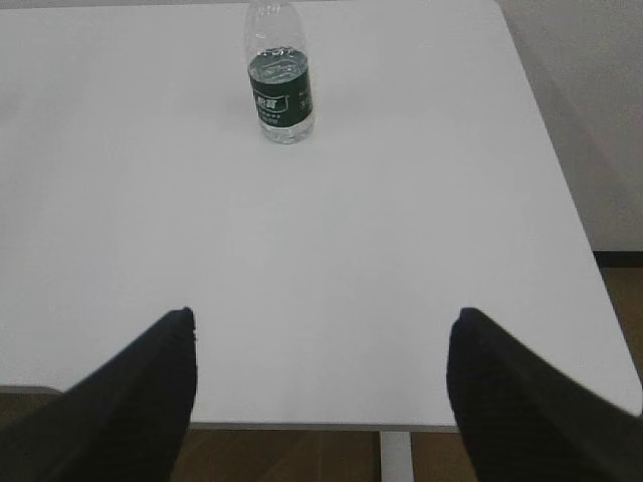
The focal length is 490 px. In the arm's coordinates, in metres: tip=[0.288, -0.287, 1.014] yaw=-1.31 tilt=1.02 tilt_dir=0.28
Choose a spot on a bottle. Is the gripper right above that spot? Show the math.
Bottle: at (275, 40)
Spot straight below the gripper: (324, 469)
Gap right in the picture ≈ -0.035 m
Gap up in the picture ≈ 0.332 m
Picture right, in the arm's axes = (cos(yaw), sin(yaw)) = (cos(-1.31), sin(-1.31)) = (0.258, -0.966)
Picture up, in the arm's axes = (-sin(yaw), cos(yaw)) = (0.966, 0.258)
Move = gap right * picture right + gap up * picture up = -0.035 * (0.258, -0.966) + 0.332 * (0.966, 0.258) = (0.312, 0.119) m
Target = tip + move = (0.288, -0.287) + (0.312, 0.119) = (0.600, -0.168) m
Distance to move = sqrt(0.312^2 + 0.119^2) = 0.334 m
Lined up (within 0.02 m)? 0.334 >= 0.02, so no
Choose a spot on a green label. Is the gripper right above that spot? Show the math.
Green label: at (284, 104)
Spot straight below the gripper: (324, 469)
Gap right in the picture ≈ -0.030 m
Gap up in the picture ≈ 0.312 m
Picture right, in the arm's axes = (cos(yaw), sin(yaw)) = (cos(-1.31), sin(-1.31)) = (0.258, -0.966)
Picture up, in the arm's axes = (-sin(yaw), cos(yaw)) = (0.966, 0.258)
Move = gap right * picture right + gap up * picture up = -0.030 * (0.258, -0.966) + 0.312 * (0.966, 0.258) = (0.294, 0.109) m
Target = tip + move = (0.288, -0.287) + (0.294, 0.109) = (0.582, -0.178) m
Distance to move = sqrt(0.294^2 + 0.109^2) = 0.314 m
Lined up (within 0.02 m)? 0.314 >= 0.02, so no
